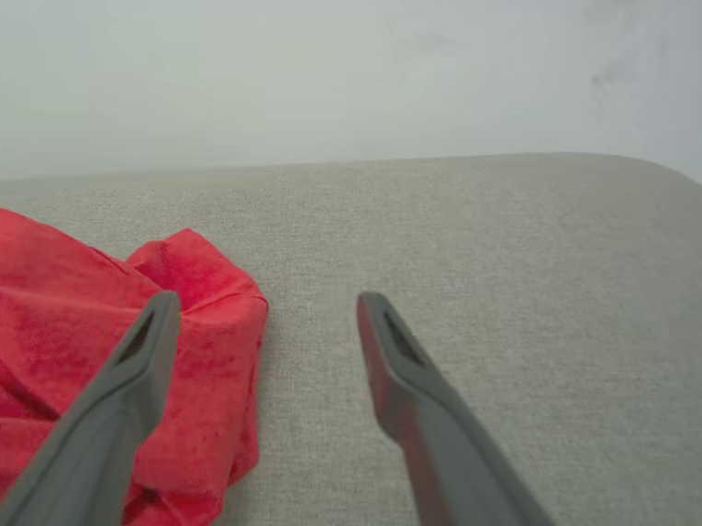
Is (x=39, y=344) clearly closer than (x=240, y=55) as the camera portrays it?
Yes

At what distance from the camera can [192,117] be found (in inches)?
21.41

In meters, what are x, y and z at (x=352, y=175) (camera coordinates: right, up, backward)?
(0.000, 0.078, -0.410)

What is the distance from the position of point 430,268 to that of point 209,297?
0.468 feet

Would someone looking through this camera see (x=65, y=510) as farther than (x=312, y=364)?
No

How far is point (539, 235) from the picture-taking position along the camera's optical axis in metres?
0.33

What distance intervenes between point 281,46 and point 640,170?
1.232 feet

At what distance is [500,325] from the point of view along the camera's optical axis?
262 millimetres

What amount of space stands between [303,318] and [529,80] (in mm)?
459

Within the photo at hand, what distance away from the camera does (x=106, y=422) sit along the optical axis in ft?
0.22

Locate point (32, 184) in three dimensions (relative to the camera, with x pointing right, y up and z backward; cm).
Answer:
(-31.2, 7.9, -39.3)

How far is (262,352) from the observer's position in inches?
9.17

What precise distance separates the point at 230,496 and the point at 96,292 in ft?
0.34

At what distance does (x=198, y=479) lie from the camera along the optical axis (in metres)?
0.15

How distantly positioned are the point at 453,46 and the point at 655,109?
10.37 inches

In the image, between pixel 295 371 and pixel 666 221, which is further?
pixel 666 221

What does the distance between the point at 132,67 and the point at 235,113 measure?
13.2 centimetres

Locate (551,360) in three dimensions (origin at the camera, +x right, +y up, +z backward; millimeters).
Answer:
(100, -50, -247)

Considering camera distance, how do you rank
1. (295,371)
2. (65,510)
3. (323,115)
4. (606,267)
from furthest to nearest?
(323,115) > (606,267) > (295,371) > (65,510)

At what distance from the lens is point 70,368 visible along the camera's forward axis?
0.13 meters

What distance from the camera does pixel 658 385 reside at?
0.788ft

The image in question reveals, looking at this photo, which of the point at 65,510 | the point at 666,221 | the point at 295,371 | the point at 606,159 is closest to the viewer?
the point at 65,510

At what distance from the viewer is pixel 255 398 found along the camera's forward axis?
206 millimetres
